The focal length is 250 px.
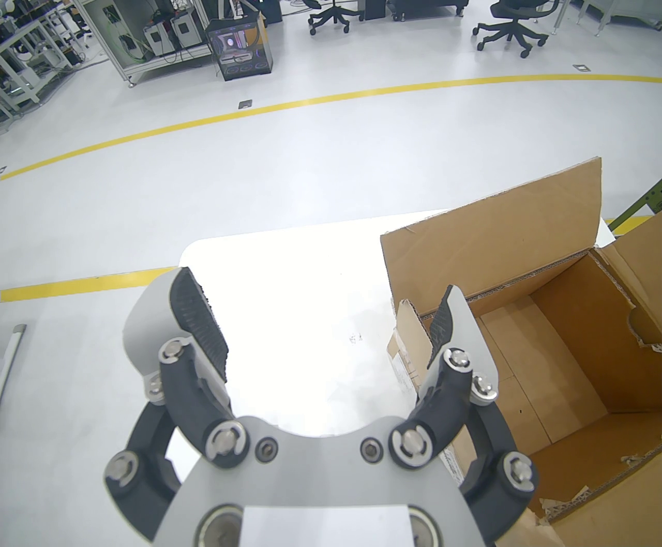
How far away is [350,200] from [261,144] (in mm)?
839

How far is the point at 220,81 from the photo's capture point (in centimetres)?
224.2

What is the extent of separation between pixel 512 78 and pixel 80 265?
3.452 metres

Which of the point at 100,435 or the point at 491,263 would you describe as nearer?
the point at 491,263

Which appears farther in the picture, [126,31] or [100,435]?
[126,31]

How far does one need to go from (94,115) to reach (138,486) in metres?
3.519

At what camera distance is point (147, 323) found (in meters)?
0.089

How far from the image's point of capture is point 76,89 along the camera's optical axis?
264.7 cm

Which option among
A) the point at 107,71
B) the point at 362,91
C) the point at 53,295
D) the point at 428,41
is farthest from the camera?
the point at 107,71

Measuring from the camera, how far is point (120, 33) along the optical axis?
6.856ft

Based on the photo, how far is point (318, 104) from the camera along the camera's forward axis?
6.225 feet

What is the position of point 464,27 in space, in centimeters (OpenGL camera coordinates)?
(152.0, 266.2, -240.6)

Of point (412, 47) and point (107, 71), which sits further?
point (107, 71)

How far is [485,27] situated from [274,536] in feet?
11.969

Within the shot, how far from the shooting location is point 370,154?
62.33 inches

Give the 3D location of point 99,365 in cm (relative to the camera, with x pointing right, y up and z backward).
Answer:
(-107.6, -42.8, -112.8)

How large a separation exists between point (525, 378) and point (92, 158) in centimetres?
293.5

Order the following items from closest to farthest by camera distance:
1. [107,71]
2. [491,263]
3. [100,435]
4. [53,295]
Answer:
[491,263]
[100,435]
[53,295]
[107,71]

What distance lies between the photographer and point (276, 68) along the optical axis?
7.396 feet

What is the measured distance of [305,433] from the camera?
0.405 m

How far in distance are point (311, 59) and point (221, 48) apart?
82.0cm

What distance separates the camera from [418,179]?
144.5 cm

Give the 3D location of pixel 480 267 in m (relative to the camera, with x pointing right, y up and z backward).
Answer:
(0.200, 0.012, -0.306)
